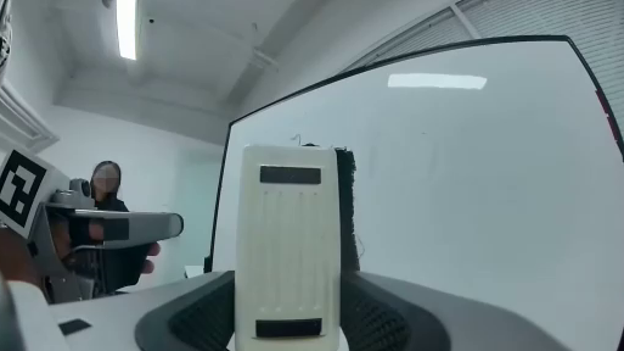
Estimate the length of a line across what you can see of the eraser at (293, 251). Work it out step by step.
Actual span ≈ 5.3 cm
Edges: (236, 250), (341, 252)
Span in the image = sqrt((341 - 236)^2 + (252 - 250)^2) = 105 px
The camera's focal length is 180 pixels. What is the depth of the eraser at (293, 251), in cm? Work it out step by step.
Distance = focal length * actual span / span in the image = 180 * 5.3 / 105 = 9.1 cm
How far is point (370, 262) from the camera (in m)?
0.329
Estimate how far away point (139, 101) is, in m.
2.170
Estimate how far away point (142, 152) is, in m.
2.149
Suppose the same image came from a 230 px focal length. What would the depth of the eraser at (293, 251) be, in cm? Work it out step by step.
Distance = focal length * actual span / span in the image = 230 * 5.3 / 105 = 11.6 cm
